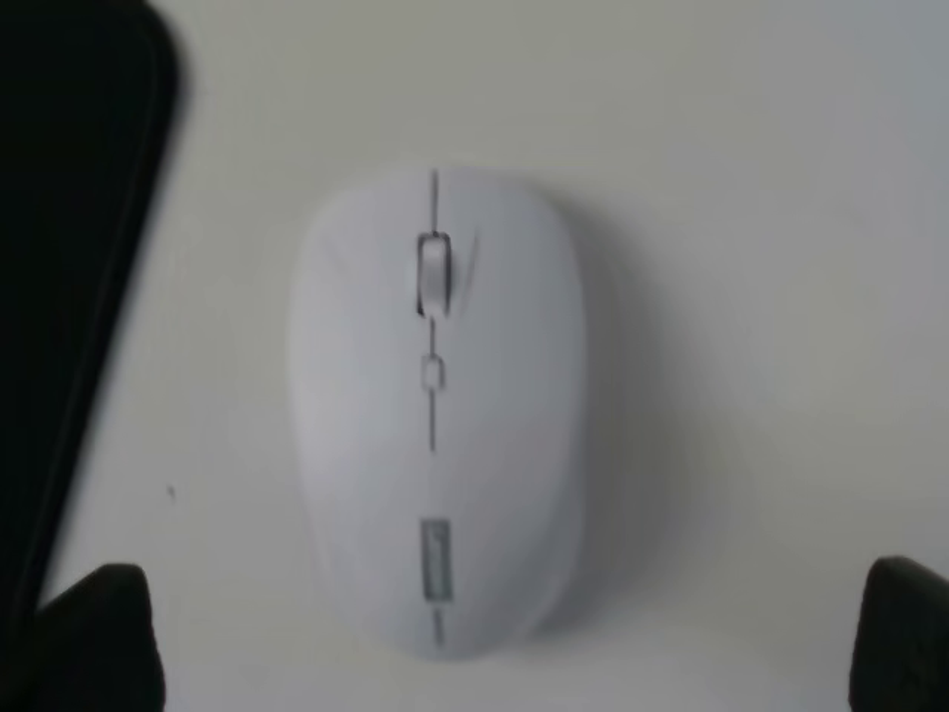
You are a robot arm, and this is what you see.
axial distance tip to the mouse: 6.3cm
gripper lateral delta to the mouse: Left 0.4cm
